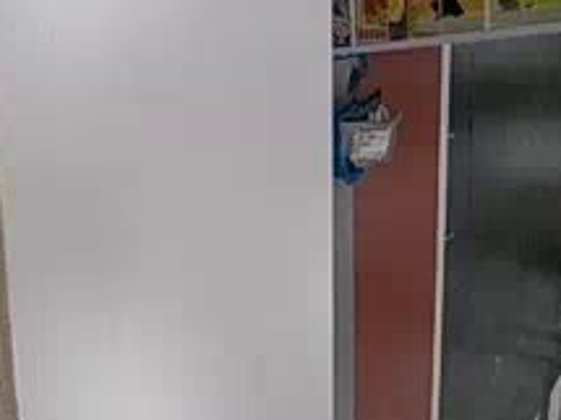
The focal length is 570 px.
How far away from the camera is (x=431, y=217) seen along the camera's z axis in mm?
2931

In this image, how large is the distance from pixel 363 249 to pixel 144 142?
2.182 m

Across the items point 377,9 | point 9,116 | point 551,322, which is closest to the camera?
point 9,116

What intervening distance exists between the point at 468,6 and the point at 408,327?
1562 millimetres

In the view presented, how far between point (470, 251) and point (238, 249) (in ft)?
10.710

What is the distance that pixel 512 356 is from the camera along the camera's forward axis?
4.373 meters

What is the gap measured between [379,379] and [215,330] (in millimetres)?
2494

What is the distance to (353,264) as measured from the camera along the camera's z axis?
235.3 cm

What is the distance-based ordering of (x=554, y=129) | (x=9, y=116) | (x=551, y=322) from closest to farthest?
(x=9, y=116) < (x=554, y=129) < (x=551, y=322)

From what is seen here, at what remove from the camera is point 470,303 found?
3.498 m

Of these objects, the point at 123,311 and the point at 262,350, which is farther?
the point at 262,350

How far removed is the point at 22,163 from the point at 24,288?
53 millimetres

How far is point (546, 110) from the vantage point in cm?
449.7

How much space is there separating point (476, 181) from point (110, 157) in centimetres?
329.8

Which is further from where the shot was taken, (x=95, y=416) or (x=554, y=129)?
(x=554, y=129)

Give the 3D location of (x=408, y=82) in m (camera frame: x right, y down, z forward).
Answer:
(0.539, -0.554, 2.553)

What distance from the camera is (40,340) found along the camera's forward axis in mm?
232

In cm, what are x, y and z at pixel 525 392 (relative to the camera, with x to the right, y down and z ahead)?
(191.1, 145.1, 481.5)

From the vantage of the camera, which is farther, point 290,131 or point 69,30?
point 290,131

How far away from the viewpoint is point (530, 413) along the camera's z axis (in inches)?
198.57

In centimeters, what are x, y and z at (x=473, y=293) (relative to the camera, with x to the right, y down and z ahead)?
(110.5, 48.9, 351.0)

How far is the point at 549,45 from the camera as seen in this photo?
4408 millimetres

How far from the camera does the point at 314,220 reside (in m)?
0.391
